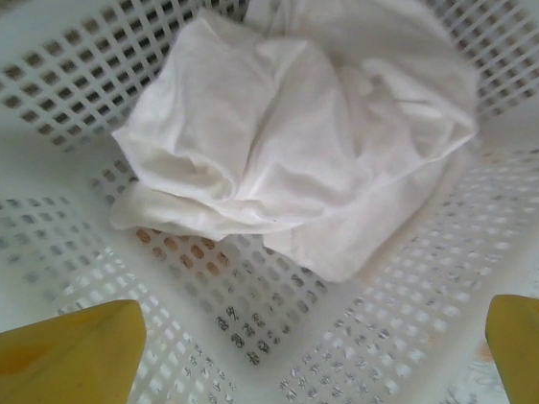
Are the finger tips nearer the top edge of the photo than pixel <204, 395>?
yes
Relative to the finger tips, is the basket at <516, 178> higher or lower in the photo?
higher
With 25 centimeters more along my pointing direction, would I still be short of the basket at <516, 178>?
no
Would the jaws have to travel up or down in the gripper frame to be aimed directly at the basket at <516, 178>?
down
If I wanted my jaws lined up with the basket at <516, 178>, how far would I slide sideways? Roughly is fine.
right: 15 centimeters
